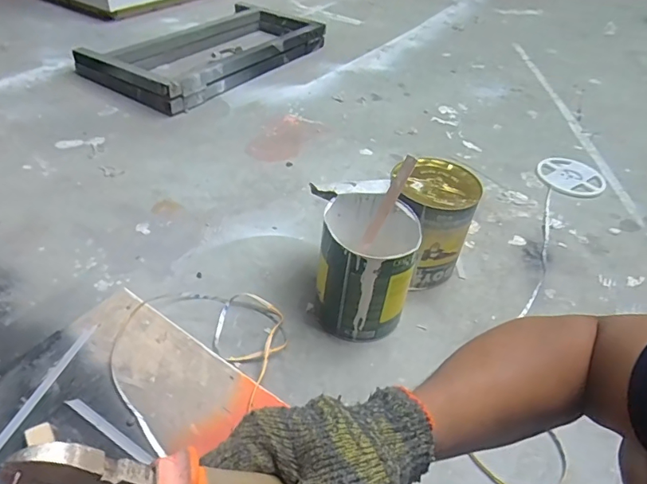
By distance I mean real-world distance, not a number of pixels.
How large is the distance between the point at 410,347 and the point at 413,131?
84.9cm

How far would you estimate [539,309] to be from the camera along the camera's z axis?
0.954 m

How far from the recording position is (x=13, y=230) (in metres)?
0.998

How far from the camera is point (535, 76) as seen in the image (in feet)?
7.145

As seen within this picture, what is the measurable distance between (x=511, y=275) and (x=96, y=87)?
1.349 metres

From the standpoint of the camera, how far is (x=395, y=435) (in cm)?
26.3

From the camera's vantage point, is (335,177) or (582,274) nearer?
(582,274)

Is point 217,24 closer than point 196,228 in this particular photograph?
No

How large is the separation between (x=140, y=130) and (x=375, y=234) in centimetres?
82.3

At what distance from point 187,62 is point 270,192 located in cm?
83.0

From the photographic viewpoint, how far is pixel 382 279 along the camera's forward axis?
0.734m

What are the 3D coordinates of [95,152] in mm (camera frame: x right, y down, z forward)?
(-588, -231, 1229)

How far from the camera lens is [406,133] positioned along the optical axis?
1482 mm

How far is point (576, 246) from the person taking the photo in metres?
1.131

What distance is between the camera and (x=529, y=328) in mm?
377

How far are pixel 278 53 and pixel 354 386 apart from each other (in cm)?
130.8

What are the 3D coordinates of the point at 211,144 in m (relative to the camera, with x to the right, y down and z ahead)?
(-0.302, -0.263, 1.287)

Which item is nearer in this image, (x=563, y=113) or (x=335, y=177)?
(x=335, y=177)

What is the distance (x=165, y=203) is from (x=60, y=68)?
2.783 feet

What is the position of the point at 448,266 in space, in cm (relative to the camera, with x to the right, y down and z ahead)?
(24.5, 4.8, 93.8)

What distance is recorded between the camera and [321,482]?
0.231 meters

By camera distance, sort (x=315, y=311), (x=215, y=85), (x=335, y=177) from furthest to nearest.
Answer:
(x=215, y=85) > (x=335, y=177) > (x=315, y=311)

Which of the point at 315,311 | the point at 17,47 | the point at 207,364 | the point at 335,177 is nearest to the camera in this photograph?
the point at 207,364
